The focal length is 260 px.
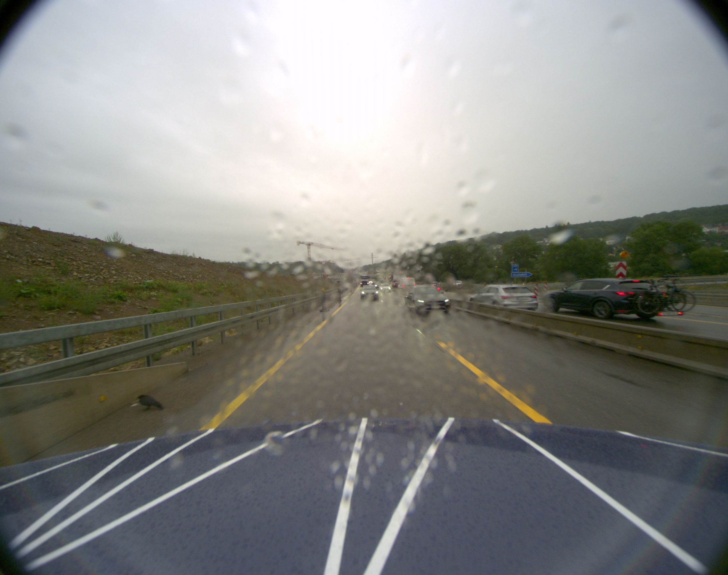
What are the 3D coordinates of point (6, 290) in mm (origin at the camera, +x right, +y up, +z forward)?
(-10505, 9, 7478)

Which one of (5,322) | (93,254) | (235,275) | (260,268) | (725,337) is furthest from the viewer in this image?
(260,268)

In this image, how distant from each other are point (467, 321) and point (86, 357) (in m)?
12.3

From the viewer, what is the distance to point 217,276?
21.7m

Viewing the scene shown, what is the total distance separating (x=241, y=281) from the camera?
995 inches

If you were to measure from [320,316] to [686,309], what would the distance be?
557 inches

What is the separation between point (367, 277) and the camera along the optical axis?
77052mm

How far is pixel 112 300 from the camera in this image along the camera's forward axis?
32.2 feet

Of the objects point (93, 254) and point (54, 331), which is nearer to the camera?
point (54, 331)

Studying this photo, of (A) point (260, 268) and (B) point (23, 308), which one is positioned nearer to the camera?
(B) point (23, 308)

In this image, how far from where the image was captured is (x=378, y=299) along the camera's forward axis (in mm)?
26776

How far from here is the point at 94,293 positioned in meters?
8.28

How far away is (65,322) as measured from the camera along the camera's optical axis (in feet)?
24.9

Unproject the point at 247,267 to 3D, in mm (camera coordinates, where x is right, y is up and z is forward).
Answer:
(-14898, 2857, 32177)

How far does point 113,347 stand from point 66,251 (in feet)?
26.2

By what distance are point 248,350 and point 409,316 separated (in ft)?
26.7

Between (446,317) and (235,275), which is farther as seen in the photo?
(235,275)

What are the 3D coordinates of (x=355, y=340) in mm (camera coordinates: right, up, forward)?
(-303, -1544, 7916)

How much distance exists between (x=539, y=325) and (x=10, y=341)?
13.8 metres

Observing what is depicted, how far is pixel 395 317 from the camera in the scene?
13.1m

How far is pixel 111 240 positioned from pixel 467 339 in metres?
19.0

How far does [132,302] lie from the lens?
418 inches

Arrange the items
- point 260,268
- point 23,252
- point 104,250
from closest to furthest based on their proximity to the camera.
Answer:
point 23,252, point 104,250, point 260,268
